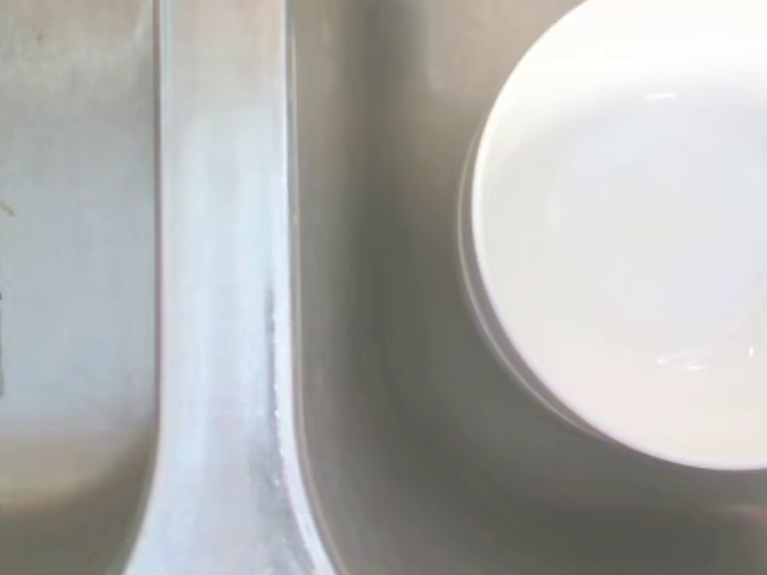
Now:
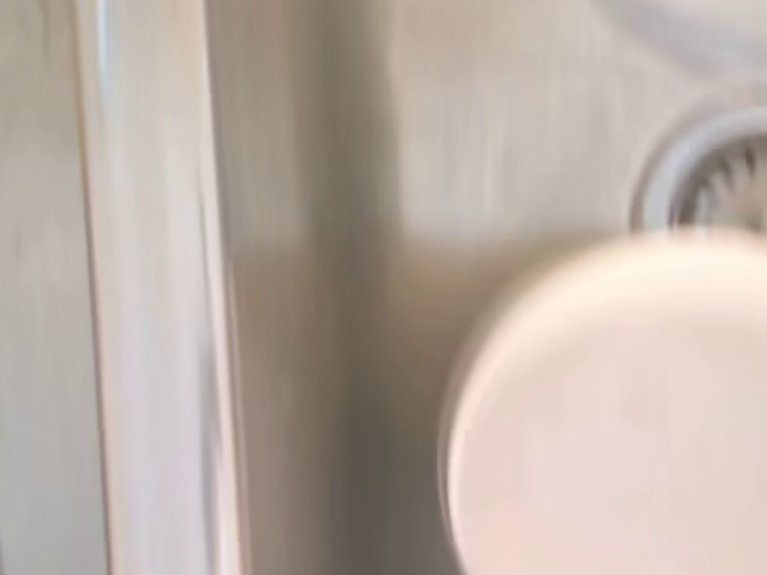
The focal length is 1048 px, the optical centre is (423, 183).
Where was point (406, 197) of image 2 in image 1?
out of view
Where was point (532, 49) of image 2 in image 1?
out of view
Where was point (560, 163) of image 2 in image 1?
out of view
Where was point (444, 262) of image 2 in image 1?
[462, 64]
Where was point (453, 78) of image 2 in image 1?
out of view
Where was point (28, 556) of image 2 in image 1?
[32, 349]
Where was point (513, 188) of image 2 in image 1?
out of view
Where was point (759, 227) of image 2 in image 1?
out of view
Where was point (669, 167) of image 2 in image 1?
out of view
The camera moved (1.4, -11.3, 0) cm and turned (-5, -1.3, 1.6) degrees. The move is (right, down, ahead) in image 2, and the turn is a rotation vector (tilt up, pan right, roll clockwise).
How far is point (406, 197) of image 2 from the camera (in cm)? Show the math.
Same point in image 1: out of view, so can't triangulate
Depth by eye ≈ 40.3 cm
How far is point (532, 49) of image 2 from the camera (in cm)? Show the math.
Same point in image 1: out of view, so can't triangulate
Depth by eye ≈ 40.1 cm
